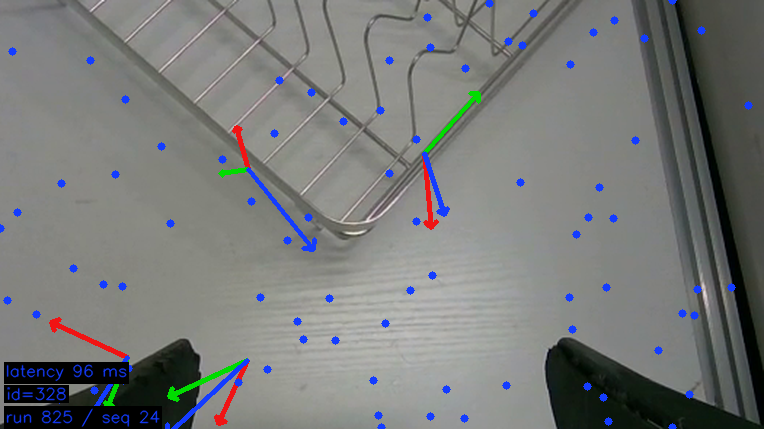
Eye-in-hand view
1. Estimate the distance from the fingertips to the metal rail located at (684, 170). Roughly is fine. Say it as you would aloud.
thirty-five centimetres
